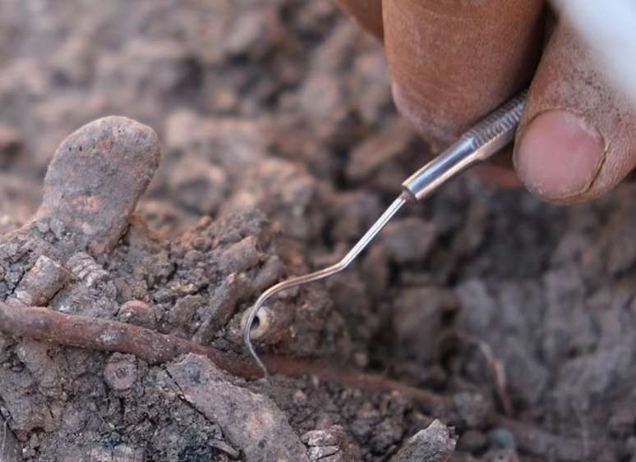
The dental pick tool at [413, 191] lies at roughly 202mm from the camera.
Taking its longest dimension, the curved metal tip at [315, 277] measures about 34mm.
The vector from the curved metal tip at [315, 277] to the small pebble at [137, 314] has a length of 30mm.
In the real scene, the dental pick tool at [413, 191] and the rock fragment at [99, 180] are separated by 49mm, point to point.
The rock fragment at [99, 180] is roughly 15mm across.
